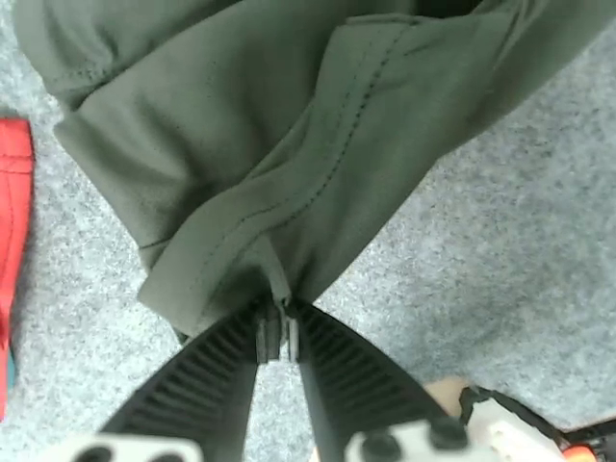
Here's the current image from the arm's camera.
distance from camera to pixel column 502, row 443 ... 0.203 m.
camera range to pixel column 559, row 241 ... 0.181 m.
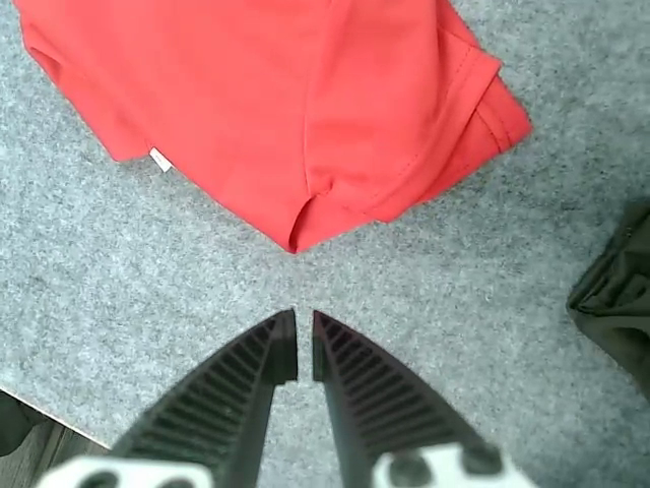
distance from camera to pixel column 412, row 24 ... 0.202 m.
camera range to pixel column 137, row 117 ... 0.217 m.
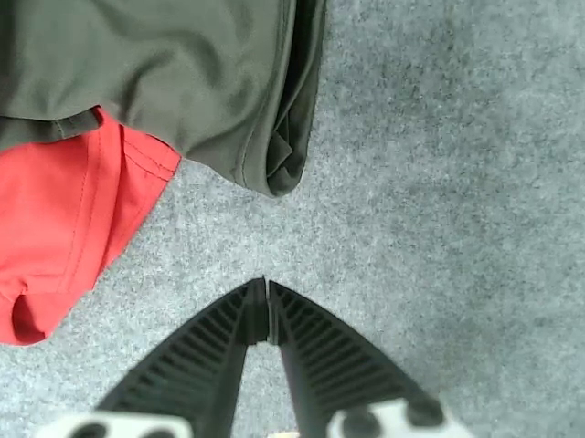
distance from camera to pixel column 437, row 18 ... 0.208 m.
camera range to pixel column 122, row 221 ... 0.215 m.
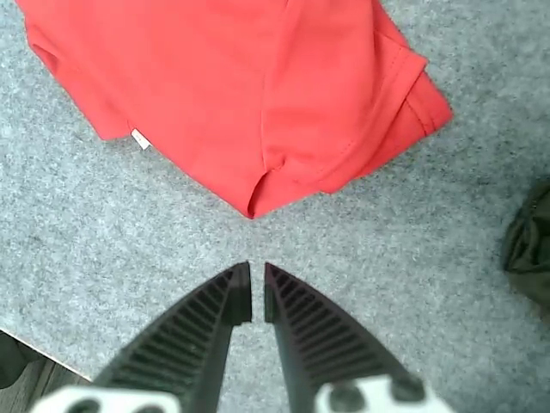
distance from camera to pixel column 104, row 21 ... 0.206 m.
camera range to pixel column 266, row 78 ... 0.203 m.
